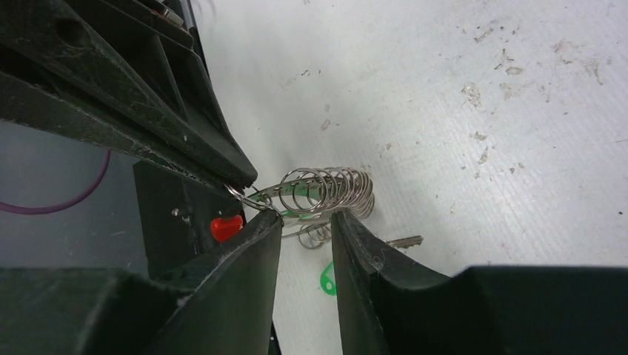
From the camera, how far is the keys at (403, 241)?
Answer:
247 mm
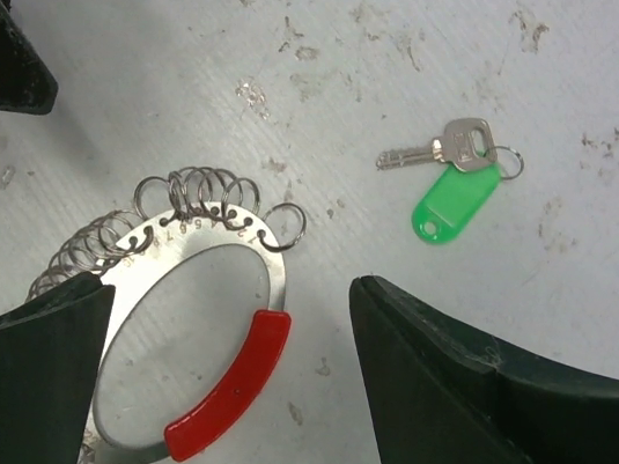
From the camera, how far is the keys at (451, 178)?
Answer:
239 mm
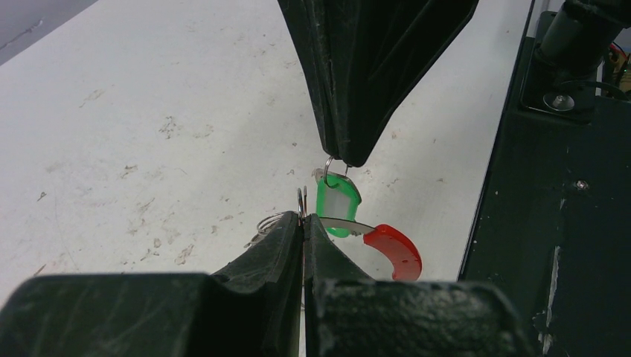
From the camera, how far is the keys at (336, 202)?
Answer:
151 mm
